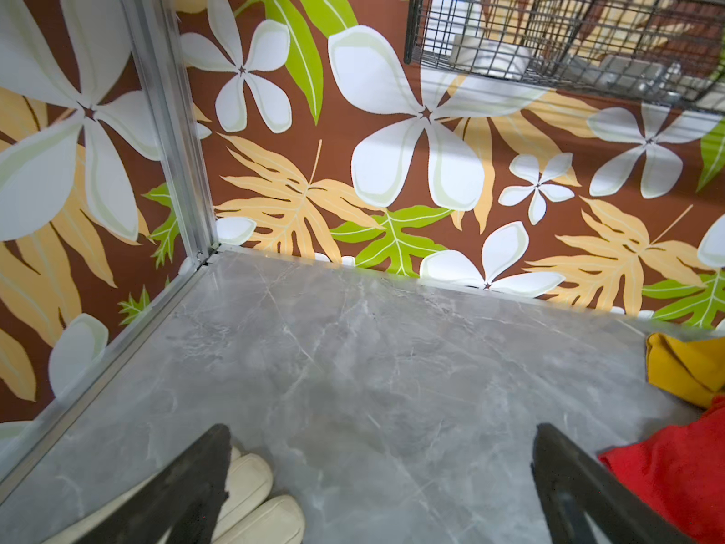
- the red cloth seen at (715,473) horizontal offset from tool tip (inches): 11.8 to the right
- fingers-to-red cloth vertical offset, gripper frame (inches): 7.3 down
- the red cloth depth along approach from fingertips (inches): 4.0
